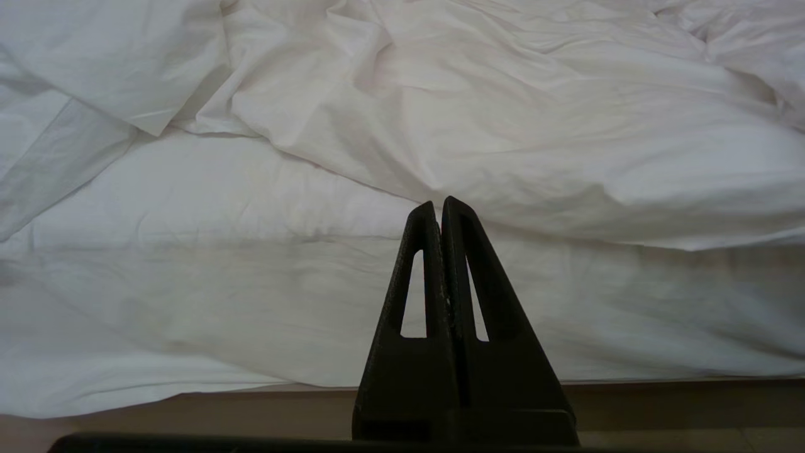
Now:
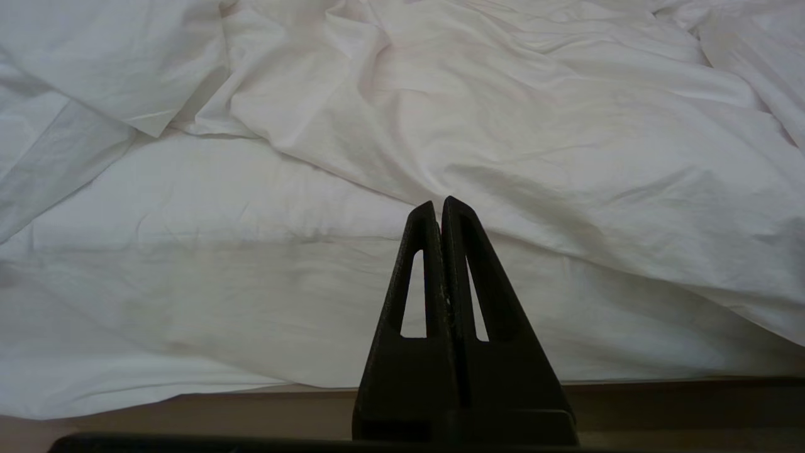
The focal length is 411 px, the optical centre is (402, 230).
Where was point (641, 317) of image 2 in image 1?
[642, 317]
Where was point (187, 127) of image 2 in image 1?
[188, 126]
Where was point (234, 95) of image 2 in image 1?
[235, 94]
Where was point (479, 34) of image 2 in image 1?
[480, 34]
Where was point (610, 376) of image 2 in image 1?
[611, 376]
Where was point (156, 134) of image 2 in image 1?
[157, 133]
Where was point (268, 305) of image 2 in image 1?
[268, 304]
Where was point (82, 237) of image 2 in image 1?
[83, 236]
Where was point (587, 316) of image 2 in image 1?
[587, 316]
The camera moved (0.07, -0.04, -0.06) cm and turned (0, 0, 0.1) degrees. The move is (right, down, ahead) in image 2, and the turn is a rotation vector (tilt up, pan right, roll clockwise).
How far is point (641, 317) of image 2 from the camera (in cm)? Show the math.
Match in image 1: (642, 317)
Lens distortion: small
With the camera's turn undone = (642, 317) rotated by (0, 0, -0.1) degrees = (642, 317)
Disparity in x = 642 - 641 = 1 px, too small to triangulate
Depth: about 43.9 cm
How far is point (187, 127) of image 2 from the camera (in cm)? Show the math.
Match in image 1: (188, 126)
Lens distortion: small
With the camera's turn undone = (188, 126) rotated by (0, 0, -0.1) degrees = (188, 126)
Disparity in x = 188 - 187 = 1 px, too small to triangulate
Depth: about 46.8 cm
